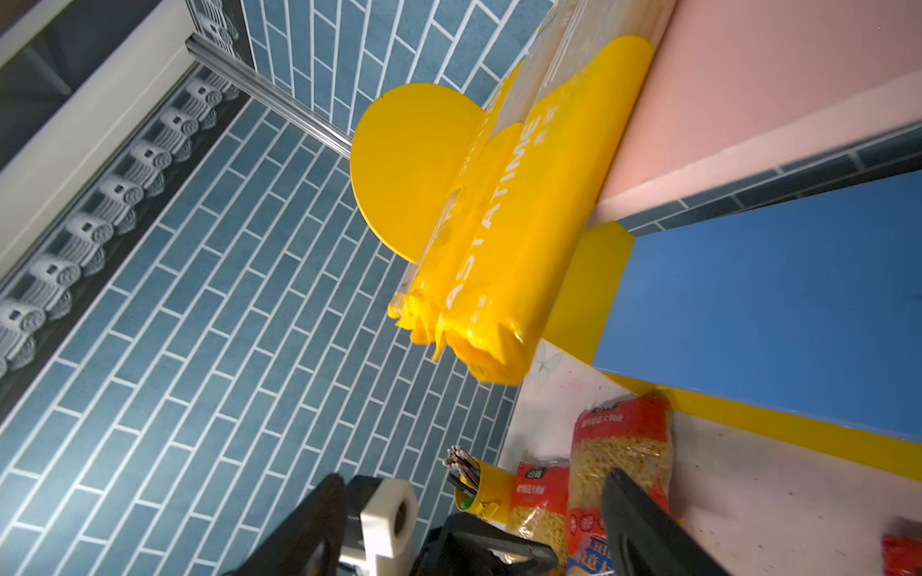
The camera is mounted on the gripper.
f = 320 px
fingertips to the yellow packs @ x=498, y=250 ... 8.9 cm
